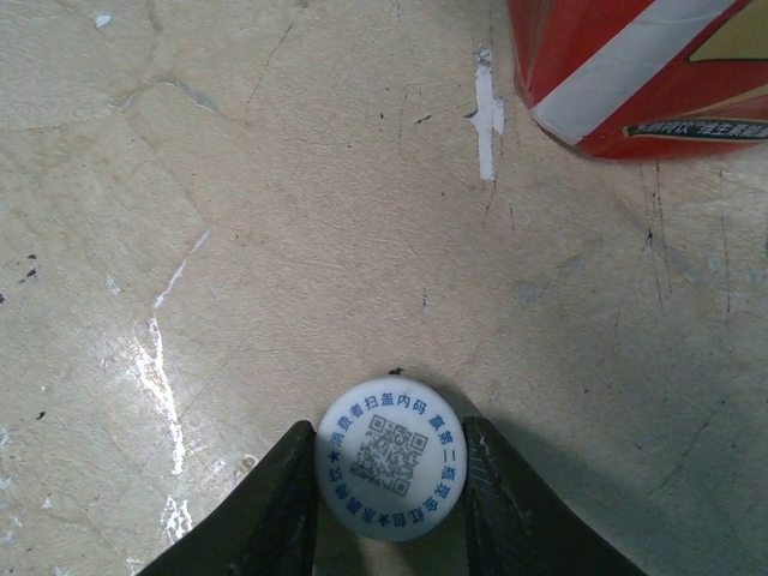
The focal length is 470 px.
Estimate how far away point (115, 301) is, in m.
0.109
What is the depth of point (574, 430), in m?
0.097
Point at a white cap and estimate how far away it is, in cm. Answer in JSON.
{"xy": [390, 449], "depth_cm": 8.7}
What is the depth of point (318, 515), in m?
0.096
